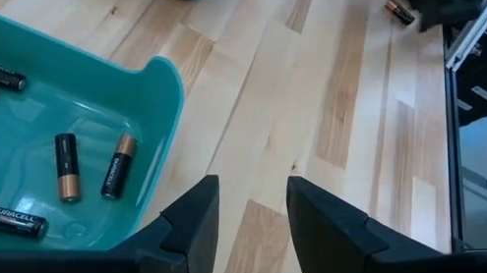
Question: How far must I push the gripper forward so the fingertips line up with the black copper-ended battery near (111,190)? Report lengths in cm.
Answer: 10.4 centimetres

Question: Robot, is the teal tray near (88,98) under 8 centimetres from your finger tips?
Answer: no

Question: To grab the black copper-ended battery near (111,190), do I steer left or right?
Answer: left

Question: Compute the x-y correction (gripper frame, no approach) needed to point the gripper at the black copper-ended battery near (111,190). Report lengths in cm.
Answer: 9.1 centimetres left, 5.7 centimetres down

